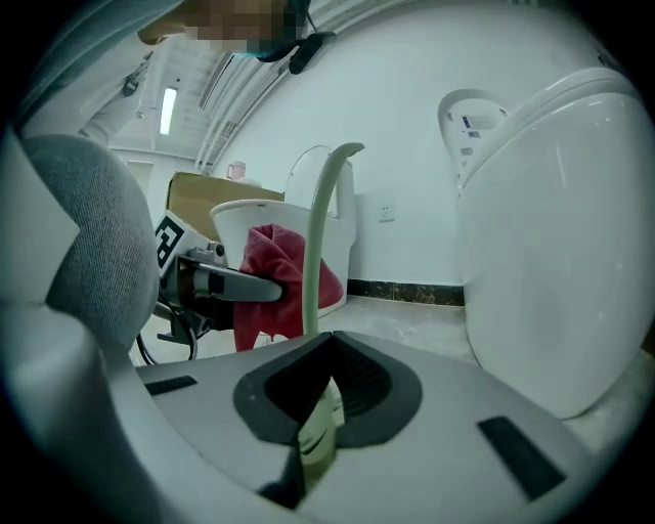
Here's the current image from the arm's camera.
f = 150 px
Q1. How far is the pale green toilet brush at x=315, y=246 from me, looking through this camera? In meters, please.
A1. Approximately 0.125 meters

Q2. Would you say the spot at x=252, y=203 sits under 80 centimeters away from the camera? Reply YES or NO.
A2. YES

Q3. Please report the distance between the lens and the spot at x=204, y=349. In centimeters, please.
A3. Approximately 33.7 centimeters

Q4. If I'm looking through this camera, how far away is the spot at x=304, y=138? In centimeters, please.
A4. Approximately 111.3 centimeters

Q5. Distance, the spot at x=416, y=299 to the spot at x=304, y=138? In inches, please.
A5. Approximately 56.3 inches

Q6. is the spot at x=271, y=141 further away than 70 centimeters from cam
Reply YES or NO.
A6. YES

